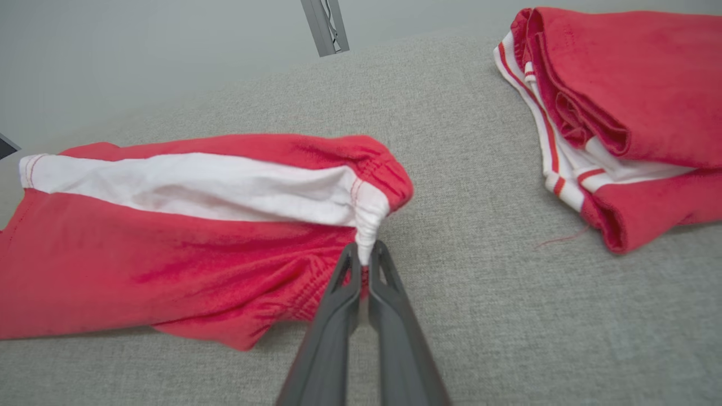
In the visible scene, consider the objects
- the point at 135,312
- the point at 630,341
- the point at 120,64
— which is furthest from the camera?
the point at 120,64

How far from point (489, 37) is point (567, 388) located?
0.969ft

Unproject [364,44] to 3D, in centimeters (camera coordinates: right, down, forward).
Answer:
(0.8, -38.0, 58.3)

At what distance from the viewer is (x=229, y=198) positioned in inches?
4.85

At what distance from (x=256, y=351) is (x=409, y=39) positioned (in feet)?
1.11

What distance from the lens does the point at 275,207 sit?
0.12 metres

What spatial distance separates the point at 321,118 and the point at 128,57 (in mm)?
682

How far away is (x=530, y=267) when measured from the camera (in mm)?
121

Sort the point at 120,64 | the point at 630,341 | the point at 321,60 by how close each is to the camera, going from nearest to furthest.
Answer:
the point at 630,341, the point at 321,60, the point at 120,64

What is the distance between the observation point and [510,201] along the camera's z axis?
0.463 ft

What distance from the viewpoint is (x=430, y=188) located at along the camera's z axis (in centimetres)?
15.6

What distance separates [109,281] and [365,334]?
138mm

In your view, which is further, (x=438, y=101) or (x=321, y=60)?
(x=321, y=60)

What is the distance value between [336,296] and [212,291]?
3.28 inches

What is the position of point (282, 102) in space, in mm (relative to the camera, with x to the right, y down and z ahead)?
(-72, -112, 255)

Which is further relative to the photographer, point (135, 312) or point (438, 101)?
point (438, 101)

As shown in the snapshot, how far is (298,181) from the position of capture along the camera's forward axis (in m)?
0.11

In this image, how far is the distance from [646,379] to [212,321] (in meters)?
0.17

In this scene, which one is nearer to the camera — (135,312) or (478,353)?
(478,353)

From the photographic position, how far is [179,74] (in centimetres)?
63.2

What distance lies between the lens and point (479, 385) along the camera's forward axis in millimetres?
102

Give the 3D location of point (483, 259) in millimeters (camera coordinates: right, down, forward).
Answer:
(56, 16, 127)

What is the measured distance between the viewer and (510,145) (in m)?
0.16
